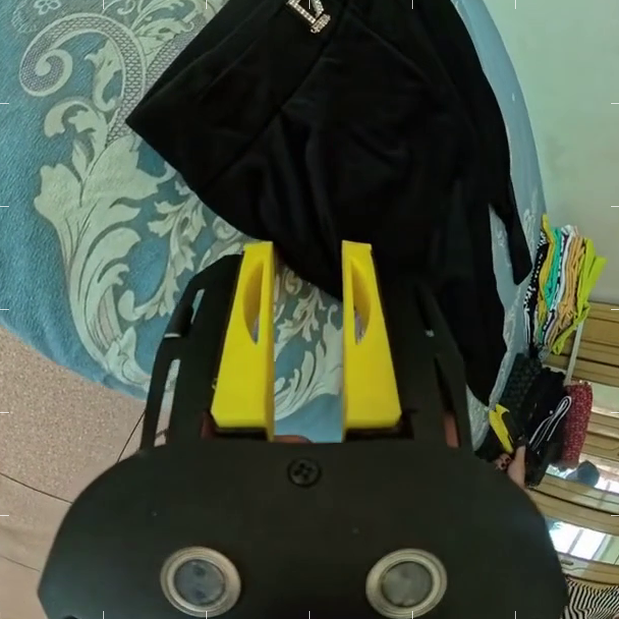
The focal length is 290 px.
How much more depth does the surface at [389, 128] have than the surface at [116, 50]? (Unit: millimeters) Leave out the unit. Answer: 169
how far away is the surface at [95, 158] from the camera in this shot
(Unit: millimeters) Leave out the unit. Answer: 144
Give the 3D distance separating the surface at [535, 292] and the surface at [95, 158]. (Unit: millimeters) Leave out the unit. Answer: 1523
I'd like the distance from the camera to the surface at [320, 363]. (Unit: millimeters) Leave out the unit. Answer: 323
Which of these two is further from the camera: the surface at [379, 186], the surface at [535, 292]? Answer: surface at [535, 292]
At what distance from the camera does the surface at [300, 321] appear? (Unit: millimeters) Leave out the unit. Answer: 294
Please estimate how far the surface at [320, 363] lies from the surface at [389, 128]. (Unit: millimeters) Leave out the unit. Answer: 290
